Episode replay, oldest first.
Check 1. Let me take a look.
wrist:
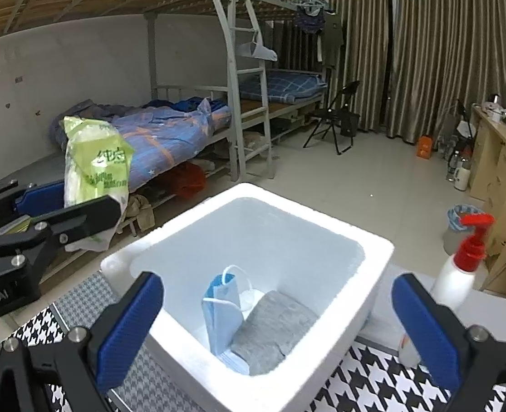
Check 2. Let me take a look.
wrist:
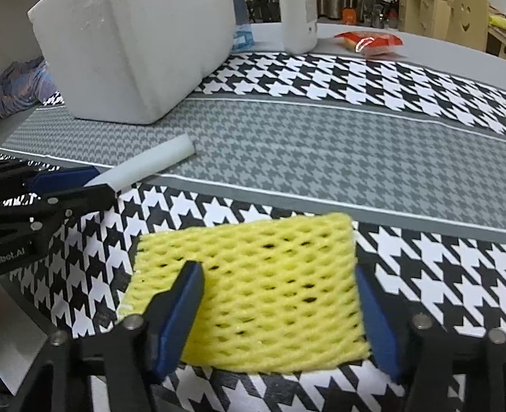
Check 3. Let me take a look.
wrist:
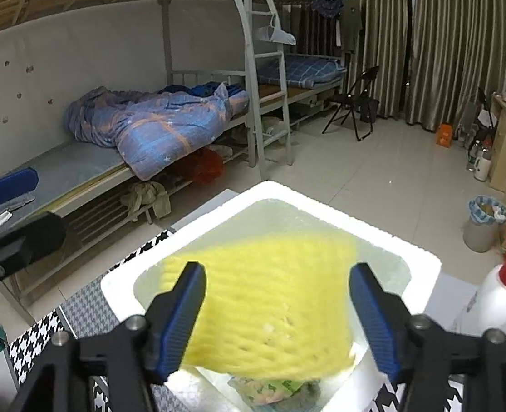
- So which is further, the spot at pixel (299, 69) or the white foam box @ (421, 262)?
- the spot at pixel (299, 69)
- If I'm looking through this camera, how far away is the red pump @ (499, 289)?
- 14.8 cm
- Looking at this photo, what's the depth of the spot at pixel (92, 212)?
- 157.2 cm
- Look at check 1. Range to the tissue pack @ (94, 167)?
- 14.5 cm
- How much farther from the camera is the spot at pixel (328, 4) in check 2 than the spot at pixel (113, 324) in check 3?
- 245.0 cm
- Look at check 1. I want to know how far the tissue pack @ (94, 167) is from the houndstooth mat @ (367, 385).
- 32.5 cm
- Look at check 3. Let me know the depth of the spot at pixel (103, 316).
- 31.7 cm
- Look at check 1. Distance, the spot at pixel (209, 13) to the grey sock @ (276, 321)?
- 301.7 cm
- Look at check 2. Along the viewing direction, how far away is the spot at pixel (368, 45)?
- 26.7 cm
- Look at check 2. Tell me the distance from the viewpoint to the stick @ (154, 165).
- 18.8 cm
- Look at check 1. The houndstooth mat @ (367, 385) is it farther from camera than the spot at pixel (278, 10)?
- no
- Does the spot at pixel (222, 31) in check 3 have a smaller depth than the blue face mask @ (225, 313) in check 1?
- no
